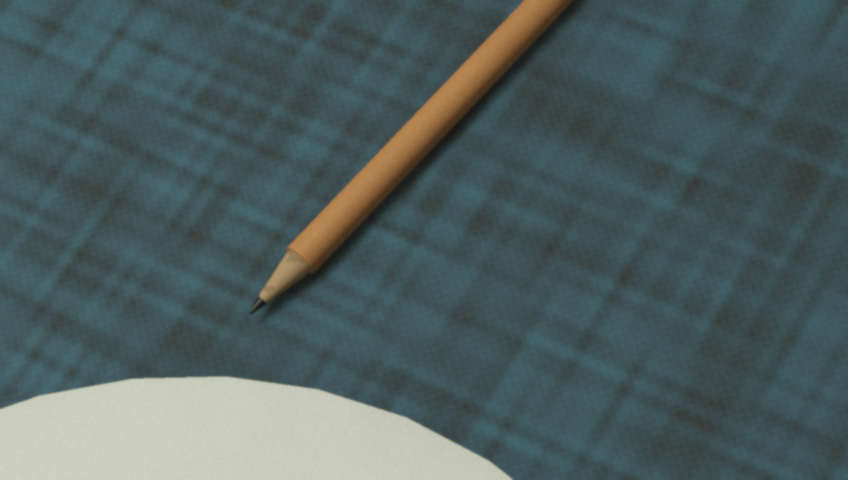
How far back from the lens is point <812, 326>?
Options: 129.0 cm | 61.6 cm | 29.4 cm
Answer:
61.6 cm
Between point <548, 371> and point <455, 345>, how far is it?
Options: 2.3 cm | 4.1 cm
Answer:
2.3 cm
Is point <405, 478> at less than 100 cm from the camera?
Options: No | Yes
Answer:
Yes
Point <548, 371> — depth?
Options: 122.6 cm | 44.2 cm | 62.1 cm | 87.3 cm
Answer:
62.1 cm
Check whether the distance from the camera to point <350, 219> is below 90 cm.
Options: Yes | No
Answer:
Yes
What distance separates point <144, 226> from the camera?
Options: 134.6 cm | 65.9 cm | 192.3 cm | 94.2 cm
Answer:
65.9 cm
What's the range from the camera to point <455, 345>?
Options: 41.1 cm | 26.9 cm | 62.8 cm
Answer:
62.8 cm
